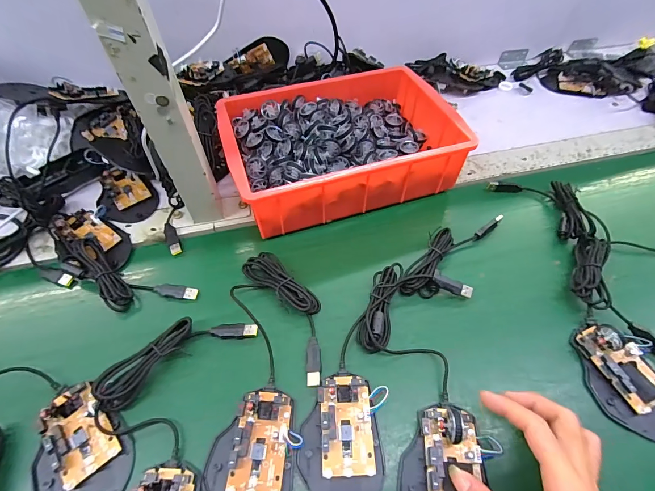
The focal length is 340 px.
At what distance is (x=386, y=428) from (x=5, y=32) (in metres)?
0.729

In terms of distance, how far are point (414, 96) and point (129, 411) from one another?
1.701 feet

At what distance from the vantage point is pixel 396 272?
38.8cm

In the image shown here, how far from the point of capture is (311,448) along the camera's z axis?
11.70 inches

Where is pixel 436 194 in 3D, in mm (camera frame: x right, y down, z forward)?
(151, -71, 473)

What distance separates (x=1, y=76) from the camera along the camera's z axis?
48.8 centimetres

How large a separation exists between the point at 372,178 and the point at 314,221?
0.289 ft

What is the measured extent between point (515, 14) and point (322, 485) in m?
0.857

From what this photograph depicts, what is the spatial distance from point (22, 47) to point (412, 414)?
73.0cm

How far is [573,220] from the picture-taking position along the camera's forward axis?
419mm

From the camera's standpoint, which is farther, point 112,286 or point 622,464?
point 112,286

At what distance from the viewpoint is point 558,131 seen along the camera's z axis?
22.40 inches

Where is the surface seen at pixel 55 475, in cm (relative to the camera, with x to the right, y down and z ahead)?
(-22.9, 19.4, 28.7)

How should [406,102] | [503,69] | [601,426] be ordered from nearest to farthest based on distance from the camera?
[601,426] < [406,102] < [503,69]

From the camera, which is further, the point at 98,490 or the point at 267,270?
the point at 267,270

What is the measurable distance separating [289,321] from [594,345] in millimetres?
307

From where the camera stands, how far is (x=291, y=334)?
35.6 centimetres

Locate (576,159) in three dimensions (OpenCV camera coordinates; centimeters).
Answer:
(37.8, -13.1, 51.8)

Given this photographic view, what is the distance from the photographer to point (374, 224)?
18.29 inches

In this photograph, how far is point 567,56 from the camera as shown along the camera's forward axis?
70.0 centimetres

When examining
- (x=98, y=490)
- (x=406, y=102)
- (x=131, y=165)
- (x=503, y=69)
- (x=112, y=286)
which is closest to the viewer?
(x=98, y=490)

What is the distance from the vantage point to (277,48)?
0.558 m

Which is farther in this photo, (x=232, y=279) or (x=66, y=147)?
(x=66, y=147)
